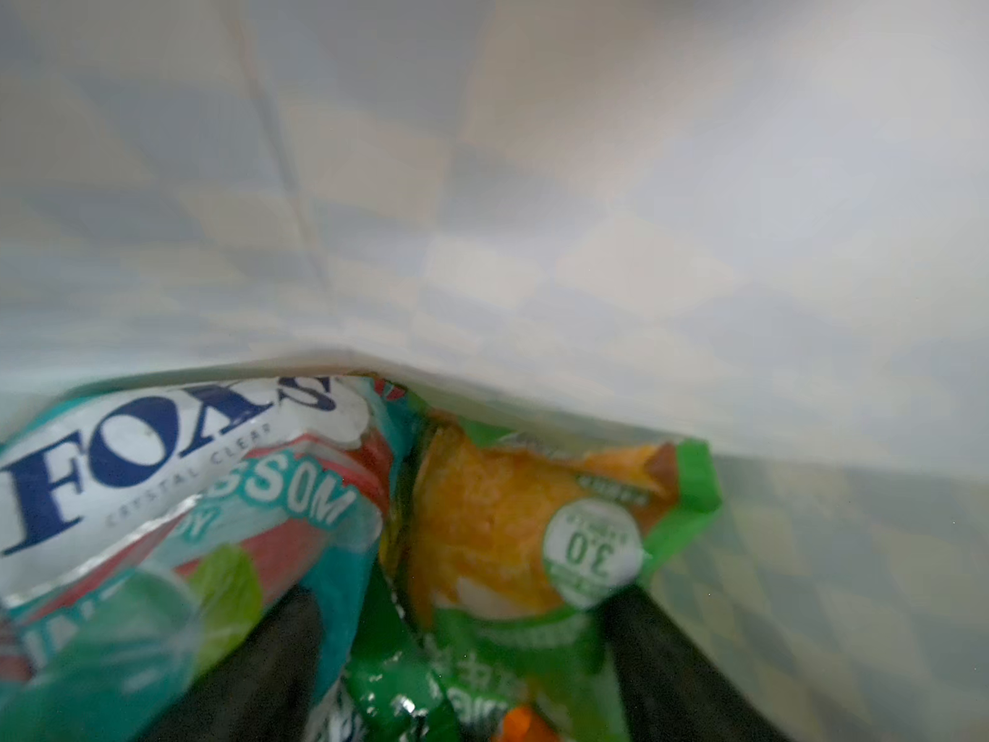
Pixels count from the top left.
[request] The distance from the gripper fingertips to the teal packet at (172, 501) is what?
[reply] About 78 millimeters straight-line.
